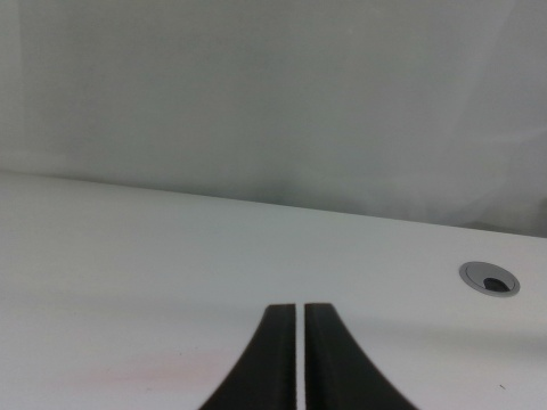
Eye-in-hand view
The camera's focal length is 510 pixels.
point (228, 99) depth estimate - 55.5 centimeters.
point (29, 119) z-depth - 57.2 centimeters.
point (342, 65) z distance from camera - 54.3 centimeters.
farther from viewpoint point (107, 248) vs point (496, 67) - Point (496, 67).
straight-line distance point (29, 119) to point (228, 99) - 22.2 centimeters.
depth at point (288, 68) - 54.2 centimeters.
range to point (26, 182) - 57.2 centimeters.
